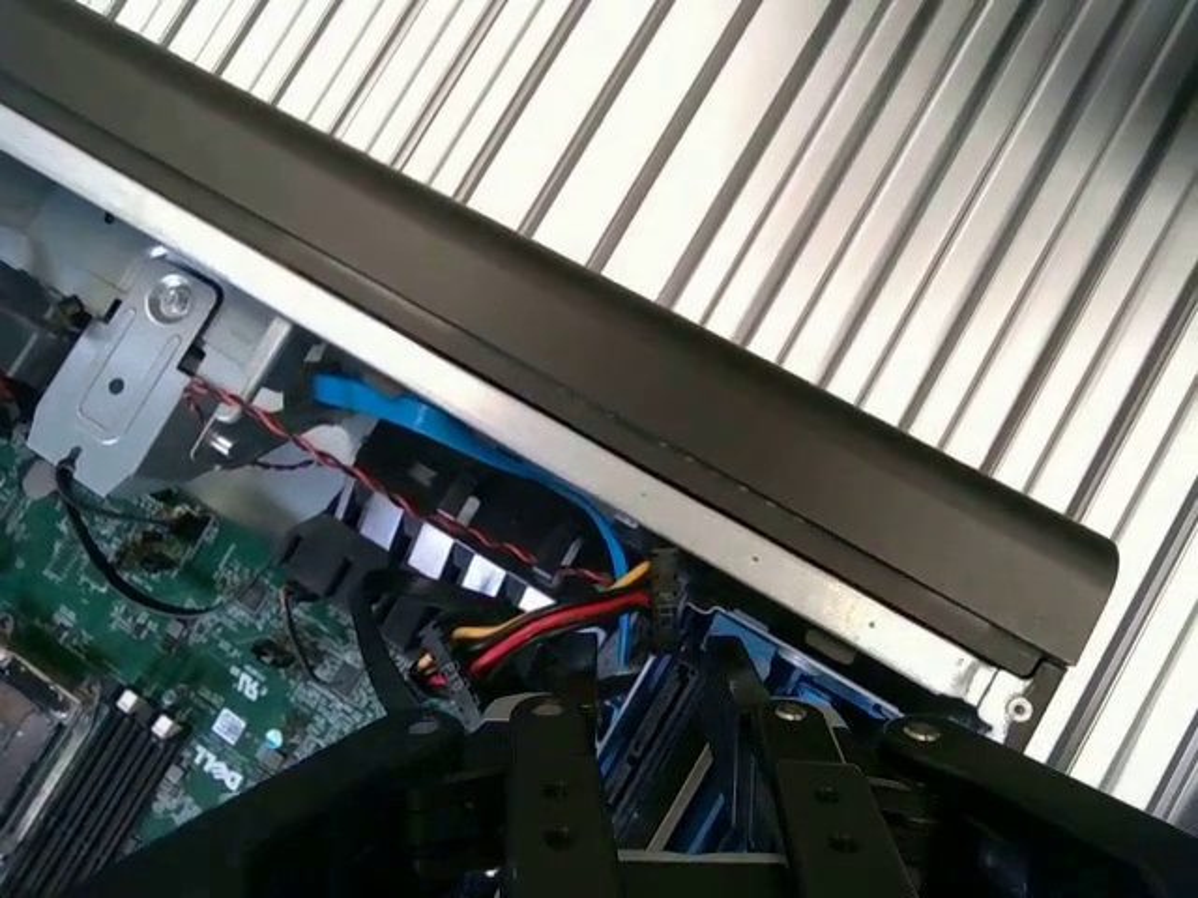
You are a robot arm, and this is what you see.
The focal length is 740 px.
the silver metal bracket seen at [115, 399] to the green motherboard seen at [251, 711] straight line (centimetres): 15
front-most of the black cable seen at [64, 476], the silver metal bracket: silver metal bracket
